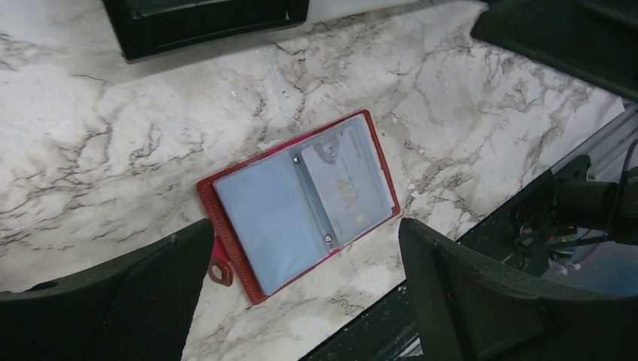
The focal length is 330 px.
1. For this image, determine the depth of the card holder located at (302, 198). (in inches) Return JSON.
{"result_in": 10.1}
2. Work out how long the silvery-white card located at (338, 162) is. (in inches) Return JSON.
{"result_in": 3.7}
